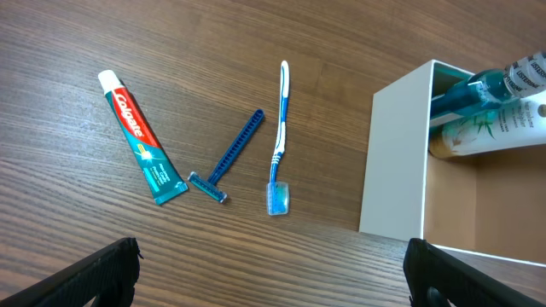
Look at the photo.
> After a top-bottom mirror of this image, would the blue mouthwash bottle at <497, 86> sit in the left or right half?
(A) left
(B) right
B
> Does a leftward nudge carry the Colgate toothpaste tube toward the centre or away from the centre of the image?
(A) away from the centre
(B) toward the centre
A
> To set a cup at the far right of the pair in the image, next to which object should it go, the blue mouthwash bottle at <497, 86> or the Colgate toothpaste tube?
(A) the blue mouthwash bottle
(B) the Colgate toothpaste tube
A
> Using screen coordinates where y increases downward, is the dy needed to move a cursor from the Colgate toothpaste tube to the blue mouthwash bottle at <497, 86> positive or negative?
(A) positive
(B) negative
B
